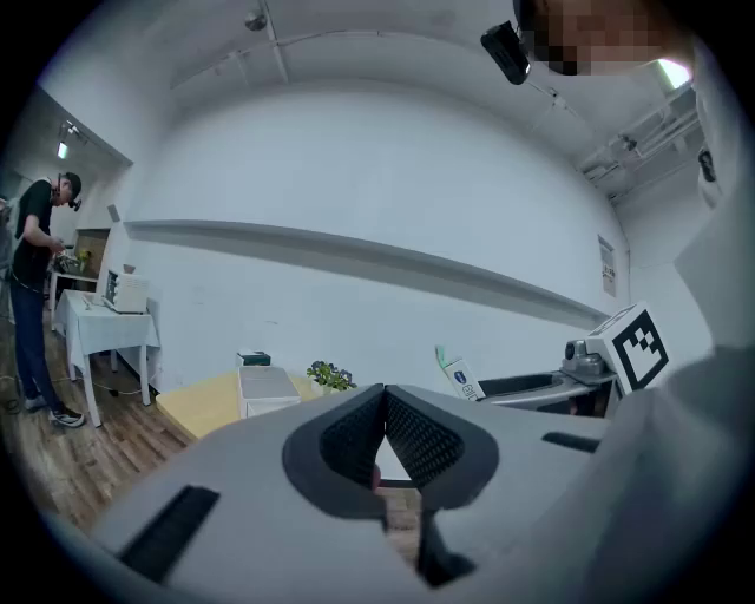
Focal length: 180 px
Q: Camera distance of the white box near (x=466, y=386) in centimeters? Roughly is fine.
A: 15 cm
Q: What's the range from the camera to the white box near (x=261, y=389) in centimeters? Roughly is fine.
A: 50 cm
